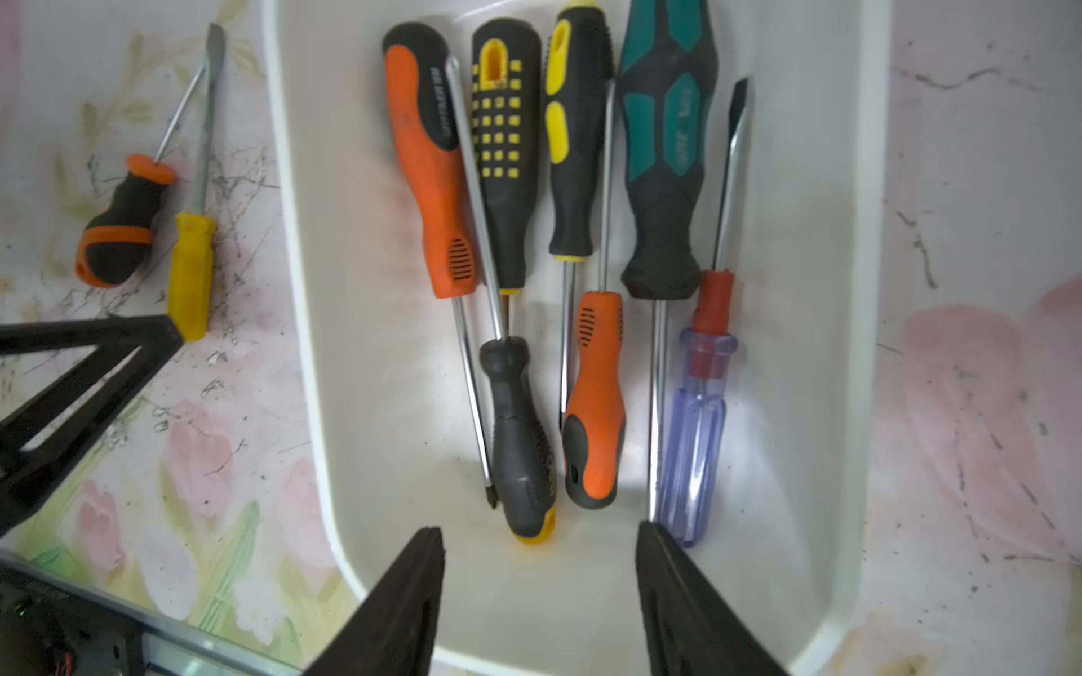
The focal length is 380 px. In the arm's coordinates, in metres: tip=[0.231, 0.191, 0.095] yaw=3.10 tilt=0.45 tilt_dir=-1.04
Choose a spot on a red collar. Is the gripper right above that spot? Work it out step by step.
Red collar: pixel (714, 302)
Spot straight below the gripper: (574, 452)
Error right in the picture ≈ 0.050 m
Error up in the picture ≈ 0.057 m
Picture right, in the arm's axes = (cos(yaw), sin(yaw)) = (cos(3.10), sin(3.10)) = (-0.999, 0.042)
Picture up, in the arm's axes = (-sin(yaw), cos(yaw)) = (-0.042, -0.999)
Move = error right × picture right + error up × picture up = 0.050 × (-0.999, 0.042) + 0.057 × (-0.042, -0.999) = (-0.052, -0.055) m
Target = tip + move = (0.231, 0.191) + (-0.052, -0.055) = (0.179, 0.136) m
Distance to move = √((-0.052)² + (-0.055)²) = 0.076 m
Lined up (within 0.02 m)? 0.076 ≥ 0.02, so no
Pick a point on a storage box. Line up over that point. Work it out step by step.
Storage box: pixel (293, 234)
Spot straight below the gripper: (574, 452)
Error right in the picture ≈ -0.087 m
Error up in the picture ≈ 0.076 m
Picture right, in the arm's axes = (cos(yaw), sin(yaw)) = (cos(3.10), sin(3.10)) = (-0.999, 0.042)
Picture up, in the arm's axes = (-sin(yaw), cos(yaw)) = (-0.042, -0.999)
Move = error right × picture right + error up × picture up = -0.087 × (-0.999, 0.042) + 0.076 × (-0.042, -0.999) = (0.084, -0.080) m
Target = tip + move = (0.231, 0.191) + (0.084, -0.080) = (0.315, 0.111) m
Distance to move = √(0.084² + (-0.080)²) = 0.116 m
Already lined up (within 0.02 m)? 0.116 ≥ 0.02, so no
